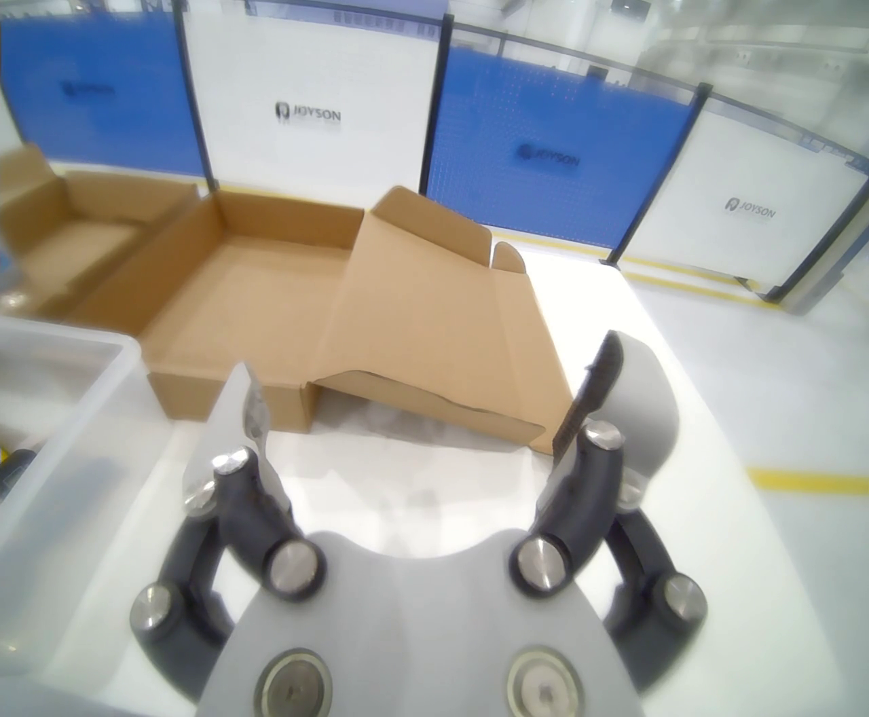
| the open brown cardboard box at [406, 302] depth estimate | 14.0 in |
